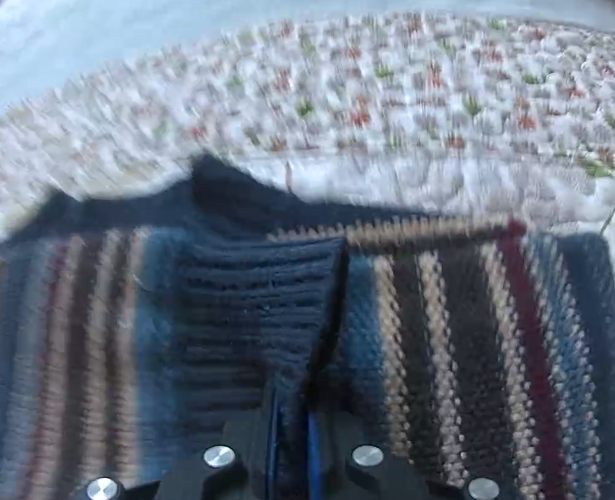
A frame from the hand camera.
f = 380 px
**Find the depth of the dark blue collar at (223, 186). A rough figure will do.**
18 cm

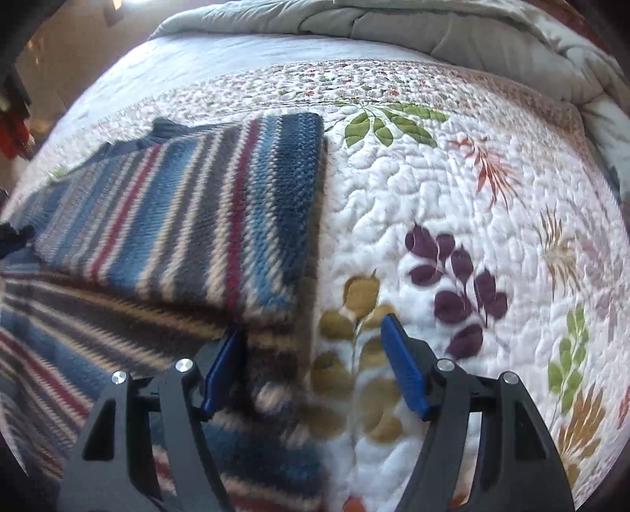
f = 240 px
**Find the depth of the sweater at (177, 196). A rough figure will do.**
15 cm

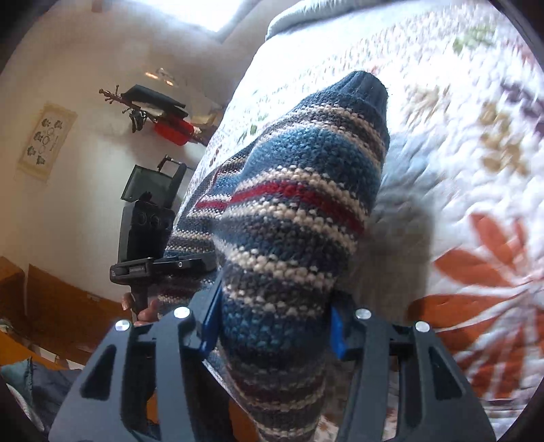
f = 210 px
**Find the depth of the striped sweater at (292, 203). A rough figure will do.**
8 cm

